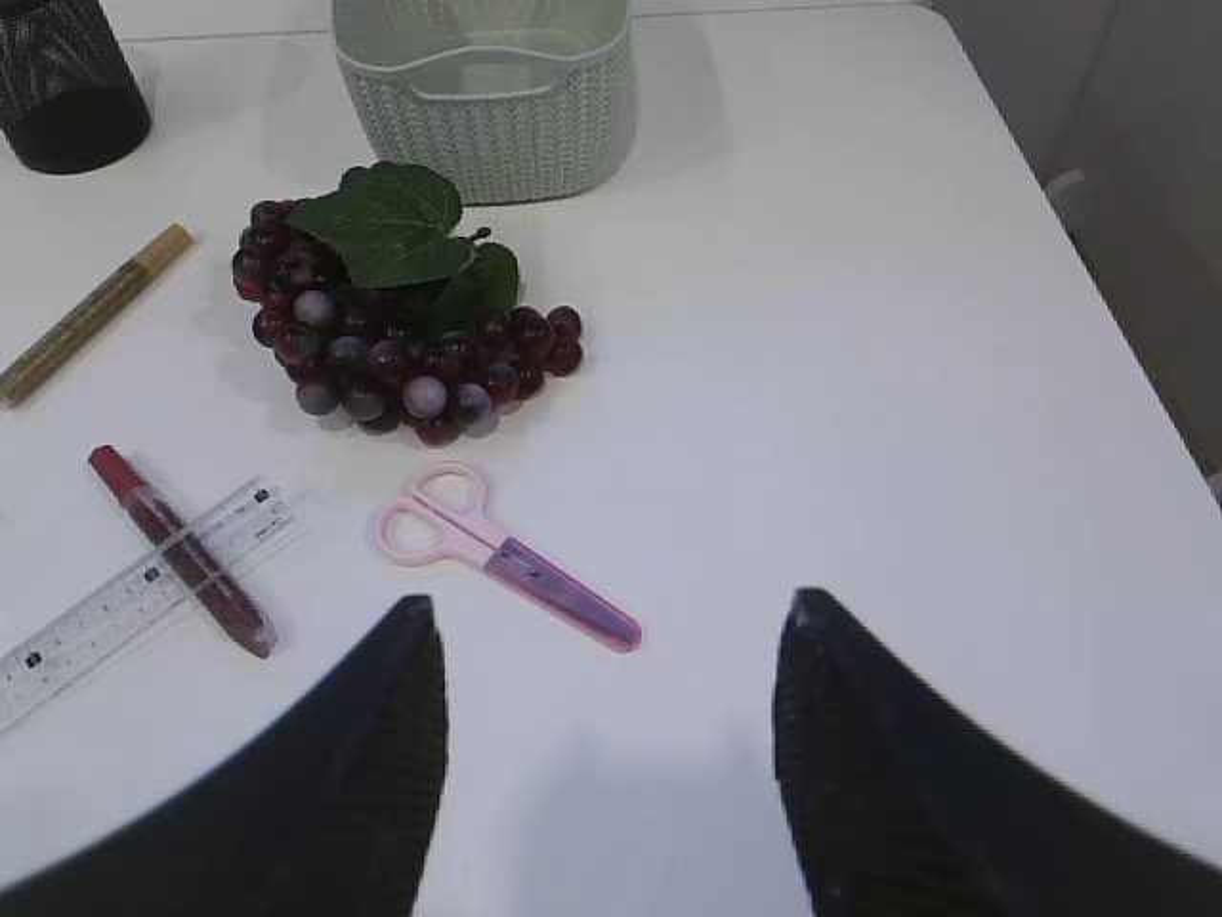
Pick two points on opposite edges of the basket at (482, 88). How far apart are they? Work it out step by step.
Real span: about 14.5 cm
Edges: (354, 103), (634, 103)
Span in the image = 634 - 354 = 280 px
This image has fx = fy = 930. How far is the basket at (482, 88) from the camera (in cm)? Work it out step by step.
Depth = focal length * real span / span in the image = 930 * 14.5 / 280 = 48.2 cm
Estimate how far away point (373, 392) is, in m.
0.400
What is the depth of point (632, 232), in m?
0.510
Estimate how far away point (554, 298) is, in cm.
47.8
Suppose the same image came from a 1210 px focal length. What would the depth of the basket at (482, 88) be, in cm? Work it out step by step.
Depth = focal length * real span / span in the image = 1210 * 14.5 / 280 = 62.7 cm
